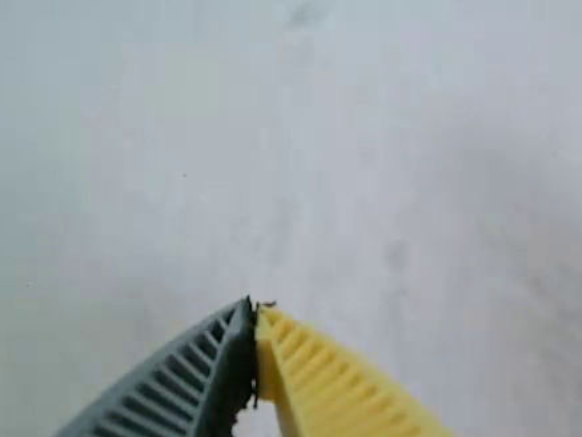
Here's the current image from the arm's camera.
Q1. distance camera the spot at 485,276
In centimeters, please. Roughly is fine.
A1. 22 centimeters or so.

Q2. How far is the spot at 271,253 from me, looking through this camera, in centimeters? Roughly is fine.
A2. The spot at 271,253 sits about 23 centimeters away.

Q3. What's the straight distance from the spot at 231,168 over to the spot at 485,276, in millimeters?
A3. Just about 110 millimeters.

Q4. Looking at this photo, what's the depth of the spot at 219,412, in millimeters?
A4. About 104 millimeters from the camera.

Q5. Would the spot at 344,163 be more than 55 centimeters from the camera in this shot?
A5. nope

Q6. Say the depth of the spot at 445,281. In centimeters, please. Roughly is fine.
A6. Looks like 22 centimeters.

